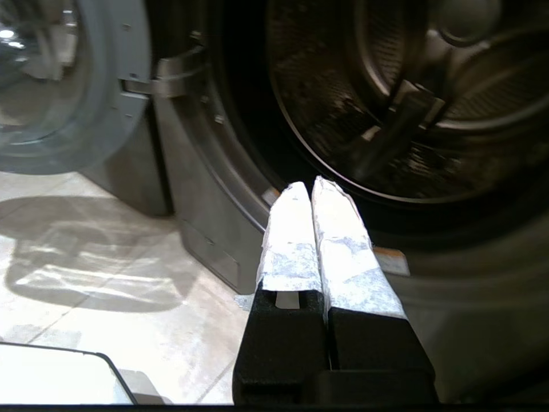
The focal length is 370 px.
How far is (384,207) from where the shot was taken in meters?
0.563

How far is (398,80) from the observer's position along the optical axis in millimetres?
891

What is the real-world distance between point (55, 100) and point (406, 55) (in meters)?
0.736

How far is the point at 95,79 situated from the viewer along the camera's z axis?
480mm

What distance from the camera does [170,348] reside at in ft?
2.516

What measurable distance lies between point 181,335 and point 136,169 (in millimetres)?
381

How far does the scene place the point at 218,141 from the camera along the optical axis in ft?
1.941

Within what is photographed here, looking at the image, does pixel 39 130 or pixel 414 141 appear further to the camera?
pixel 414 141

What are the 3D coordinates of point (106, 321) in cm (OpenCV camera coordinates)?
(-36.0, 24.8, 79.1)

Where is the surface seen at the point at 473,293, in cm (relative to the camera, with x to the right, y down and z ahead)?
(24.6, 10.8, 44.8)

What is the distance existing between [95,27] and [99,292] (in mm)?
599

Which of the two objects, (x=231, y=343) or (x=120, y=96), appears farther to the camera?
(x=231, y=343)

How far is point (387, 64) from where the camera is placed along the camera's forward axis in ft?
2.886

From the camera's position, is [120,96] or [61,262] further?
[61,262]

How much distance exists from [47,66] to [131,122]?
0.390 feet

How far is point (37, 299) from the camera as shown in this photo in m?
0.811

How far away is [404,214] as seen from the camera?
538mm

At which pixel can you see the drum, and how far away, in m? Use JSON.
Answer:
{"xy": [426, 103], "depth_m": 0.867}
